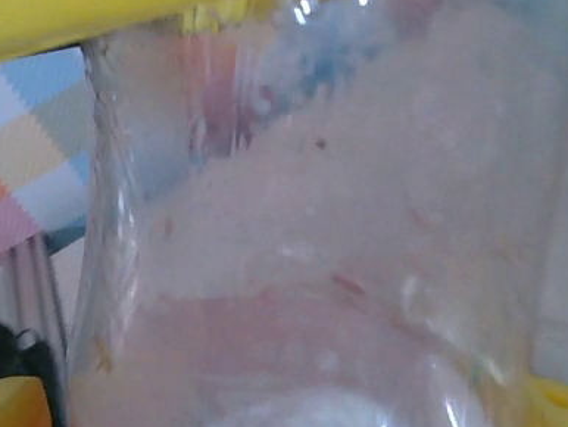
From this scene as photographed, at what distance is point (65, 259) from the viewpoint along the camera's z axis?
0.738m

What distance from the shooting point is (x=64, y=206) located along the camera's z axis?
2.626 feet

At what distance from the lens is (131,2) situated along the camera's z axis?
1.70 inches

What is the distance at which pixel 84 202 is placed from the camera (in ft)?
2.658

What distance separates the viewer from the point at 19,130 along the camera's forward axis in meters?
0.713

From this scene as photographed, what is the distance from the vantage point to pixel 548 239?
0.519 meters

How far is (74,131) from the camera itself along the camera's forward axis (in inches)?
29.42
